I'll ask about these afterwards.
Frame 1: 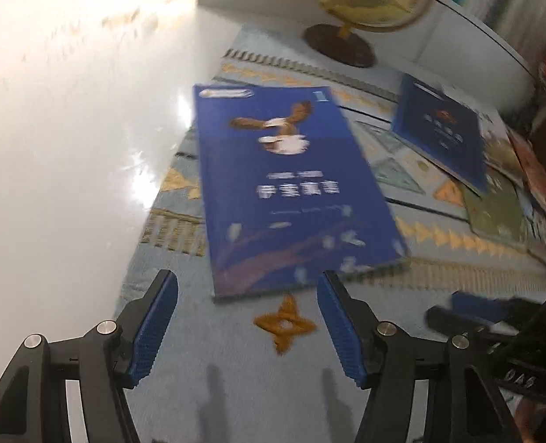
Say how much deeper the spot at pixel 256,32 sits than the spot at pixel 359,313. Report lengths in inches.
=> 11.1 in
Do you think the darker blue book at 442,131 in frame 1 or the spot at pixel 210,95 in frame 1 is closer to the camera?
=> the spot at pixel 210,95 in frame 1
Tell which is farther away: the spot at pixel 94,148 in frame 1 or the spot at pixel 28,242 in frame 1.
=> the spot at pixel 94,148 in frame 1
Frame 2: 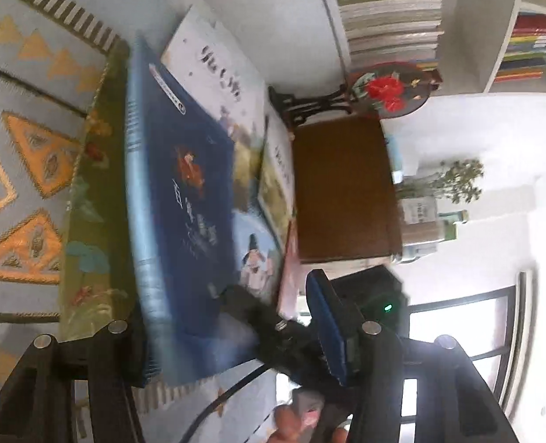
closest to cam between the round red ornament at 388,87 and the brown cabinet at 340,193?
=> the round red ornament
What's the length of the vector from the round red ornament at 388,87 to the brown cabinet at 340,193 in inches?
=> 10.7 in
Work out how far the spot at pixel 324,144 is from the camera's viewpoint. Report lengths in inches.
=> 26.4 in
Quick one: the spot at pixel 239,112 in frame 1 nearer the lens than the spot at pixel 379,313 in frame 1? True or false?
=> false
